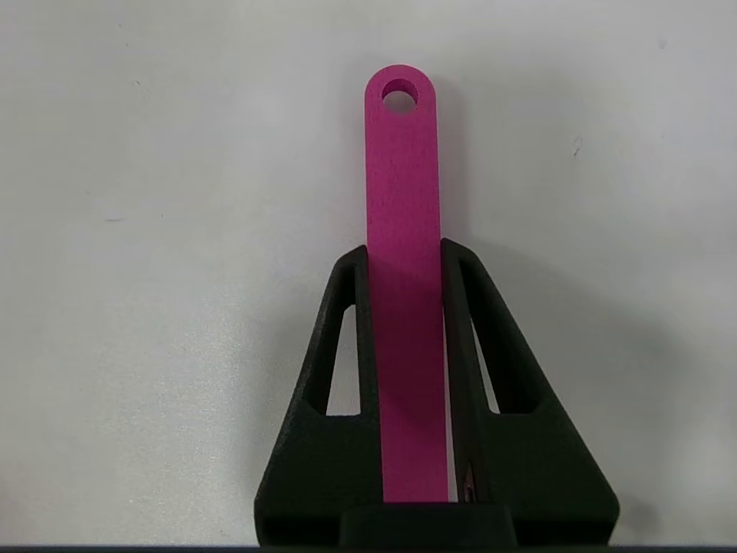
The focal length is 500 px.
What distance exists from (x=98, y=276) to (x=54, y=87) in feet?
0.187

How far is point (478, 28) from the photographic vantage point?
0.446 ft

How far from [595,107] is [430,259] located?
6.1 centimetres

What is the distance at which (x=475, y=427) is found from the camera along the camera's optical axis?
8.1 centimetres

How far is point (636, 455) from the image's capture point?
0.401 ft

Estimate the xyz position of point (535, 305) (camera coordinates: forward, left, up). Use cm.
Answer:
(12.8, -4.3, -0.7)

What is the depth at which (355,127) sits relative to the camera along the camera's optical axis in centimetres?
13.6

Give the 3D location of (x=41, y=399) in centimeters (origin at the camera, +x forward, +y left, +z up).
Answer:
(13.4, 8.9, -3.4)

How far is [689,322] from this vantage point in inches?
4.91

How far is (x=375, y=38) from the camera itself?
0.138 meters

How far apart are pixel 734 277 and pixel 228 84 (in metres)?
0.142

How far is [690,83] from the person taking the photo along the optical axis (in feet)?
0.429

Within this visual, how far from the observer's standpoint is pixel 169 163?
0.138m

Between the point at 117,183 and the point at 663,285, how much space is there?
0.148 metres

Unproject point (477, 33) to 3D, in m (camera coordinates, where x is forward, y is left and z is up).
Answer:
(0.136, -0.030, 0.066)

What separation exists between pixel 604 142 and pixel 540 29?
0.115 ft

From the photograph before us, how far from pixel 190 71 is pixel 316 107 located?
0.125 feet

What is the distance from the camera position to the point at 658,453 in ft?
0.400
